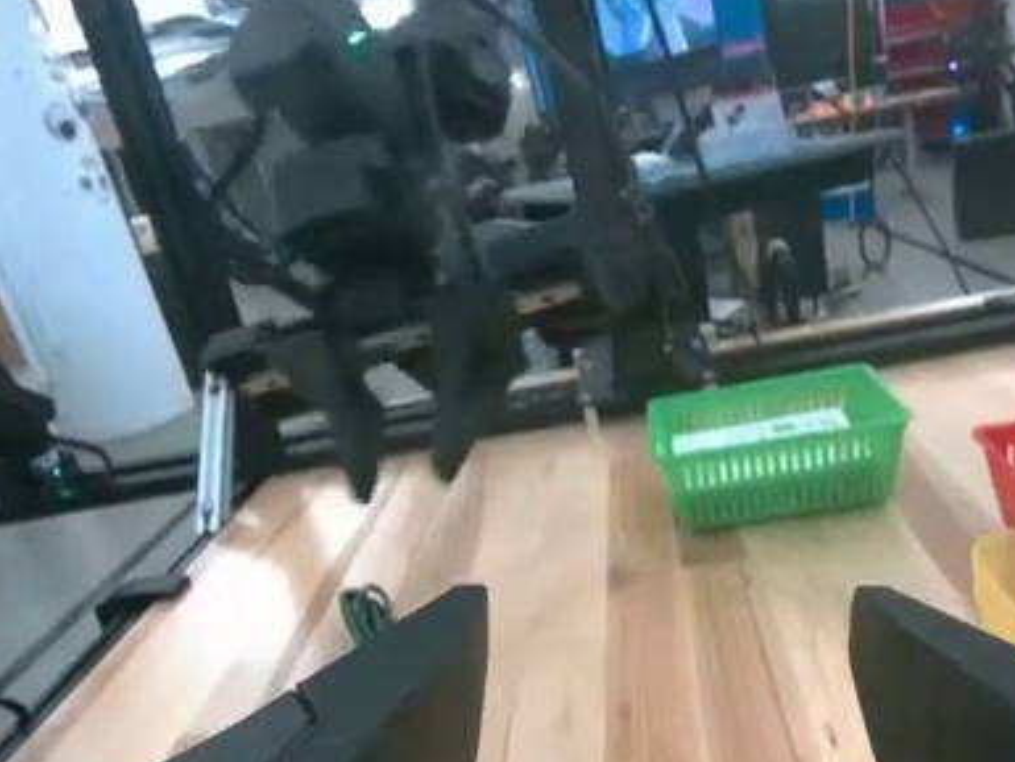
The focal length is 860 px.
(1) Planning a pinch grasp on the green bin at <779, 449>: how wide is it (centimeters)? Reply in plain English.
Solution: The green bin at <779, 449> is roughly 14.3cm across.
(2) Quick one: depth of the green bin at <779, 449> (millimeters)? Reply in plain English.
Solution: The distance from the camera to the green bin at <779, 449> is 497mm.
